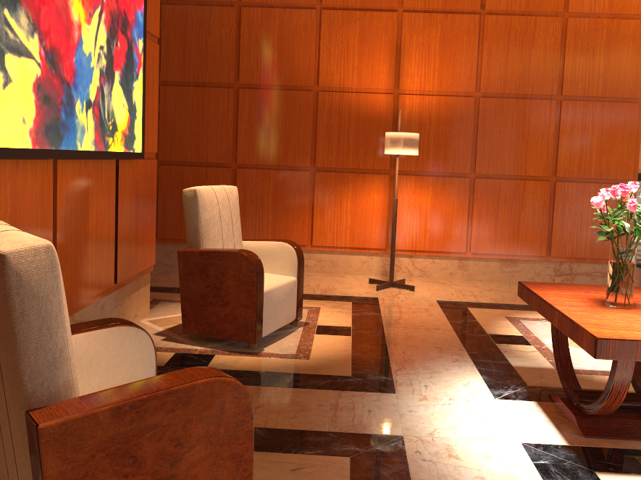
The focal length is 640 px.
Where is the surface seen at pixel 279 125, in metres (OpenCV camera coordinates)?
(-0.42, -1.15, 6.42)

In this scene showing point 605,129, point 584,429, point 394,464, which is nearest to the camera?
point 394,464

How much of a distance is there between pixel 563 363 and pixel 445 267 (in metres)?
3.23

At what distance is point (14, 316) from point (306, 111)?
5159 millimetres

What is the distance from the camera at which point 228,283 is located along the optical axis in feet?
12.9

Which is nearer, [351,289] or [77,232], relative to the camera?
[77,232]

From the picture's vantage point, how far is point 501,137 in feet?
20.7

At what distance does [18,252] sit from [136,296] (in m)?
3.01

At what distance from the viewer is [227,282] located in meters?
3.93

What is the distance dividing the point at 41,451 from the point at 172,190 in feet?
17.3

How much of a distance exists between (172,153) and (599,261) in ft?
14.6

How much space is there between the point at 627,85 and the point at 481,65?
4.69 ft

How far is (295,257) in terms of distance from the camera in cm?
443

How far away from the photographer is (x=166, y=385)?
1628 mm

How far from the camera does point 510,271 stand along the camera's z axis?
6.54 meters

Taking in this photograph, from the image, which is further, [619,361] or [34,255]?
[619,361]

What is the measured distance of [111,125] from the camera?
3.49 m

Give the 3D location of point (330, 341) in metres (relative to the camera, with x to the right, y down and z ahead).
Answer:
(0.07, 0.66, 4.19)

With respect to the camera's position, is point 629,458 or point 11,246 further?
point 629,458

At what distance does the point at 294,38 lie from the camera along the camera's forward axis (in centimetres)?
630

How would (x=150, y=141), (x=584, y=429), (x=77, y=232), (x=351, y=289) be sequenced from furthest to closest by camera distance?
(x=351, y=289)
(x=150, y=141)
(x=77, y=232)
(x=584, y=429)

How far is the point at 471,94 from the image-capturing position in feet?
20.7

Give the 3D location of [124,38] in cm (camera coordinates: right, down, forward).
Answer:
(-111, -114, 361)
